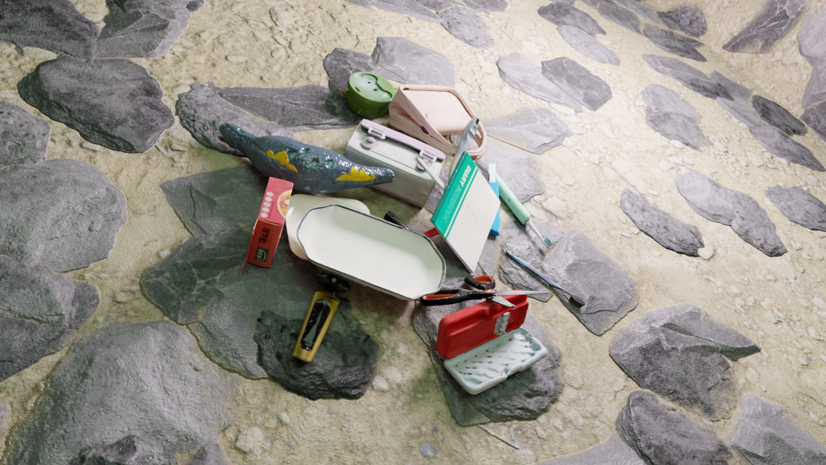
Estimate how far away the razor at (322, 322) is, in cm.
93.9
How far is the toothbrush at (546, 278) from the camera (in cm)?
121.1
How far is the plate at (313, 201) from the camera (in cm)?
108.0
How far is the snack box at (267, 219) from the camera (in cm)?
98.8
